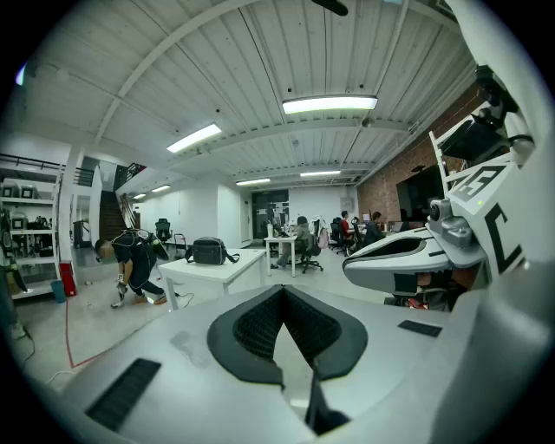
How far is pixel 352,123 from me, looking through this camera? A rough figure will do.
1.7 m
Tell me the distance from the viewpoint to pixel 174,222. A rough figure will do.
4.0 m
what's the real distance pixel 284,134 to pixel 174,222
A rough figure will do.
4.6 m
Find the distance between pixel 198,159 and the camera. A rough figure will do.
3.0 m
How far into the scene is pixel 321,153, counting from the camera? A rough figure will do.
3.0 m
